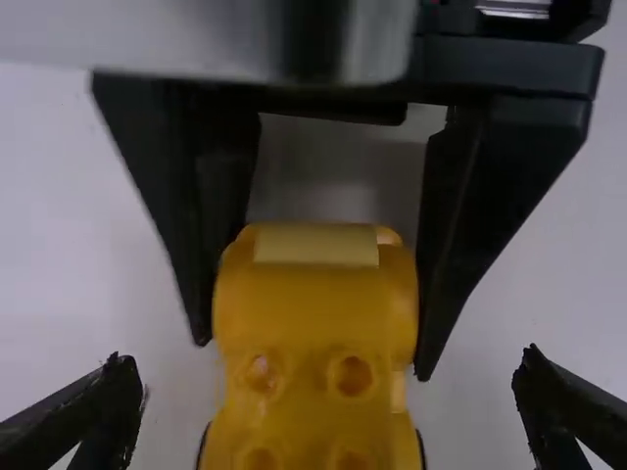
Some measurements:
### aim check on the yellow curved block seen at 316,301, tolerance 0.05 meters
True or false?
True.

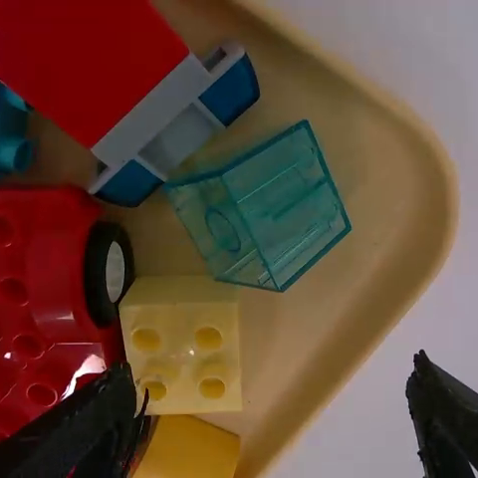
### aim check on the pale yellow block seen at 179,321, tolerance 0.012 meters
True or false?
False.

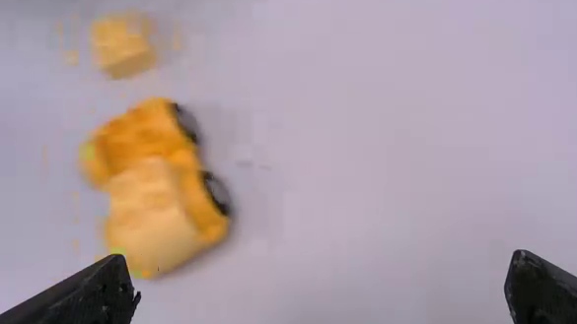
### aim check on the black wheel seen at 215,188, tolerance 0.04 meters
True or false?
False.

